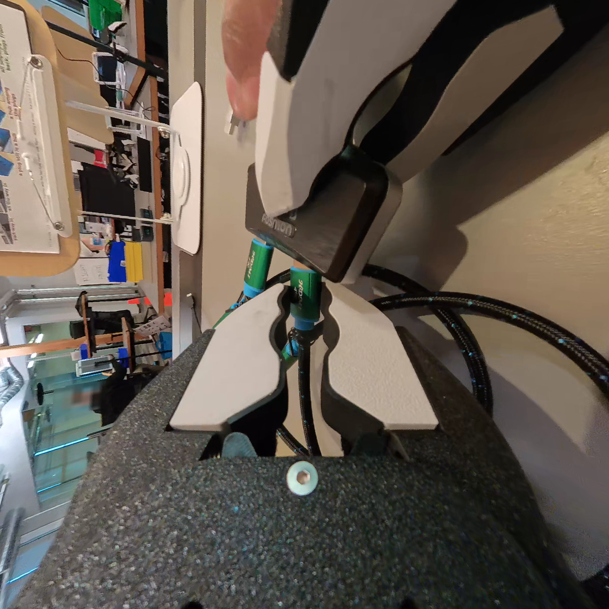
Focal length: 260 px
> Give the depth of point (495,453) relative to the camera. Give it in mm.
That's 57 mm.
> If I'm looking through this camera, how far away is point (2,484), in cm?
Estimated at 469.4 cm.
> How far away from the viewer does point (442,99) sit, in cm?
The camera is 7.7 cm from point (442,99).
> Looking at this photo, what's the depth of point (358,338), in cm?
Looks like 8.9 cm.
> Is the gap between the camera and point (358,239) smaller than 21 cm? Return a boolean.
true
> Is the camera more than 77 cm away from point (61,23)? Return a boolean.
true
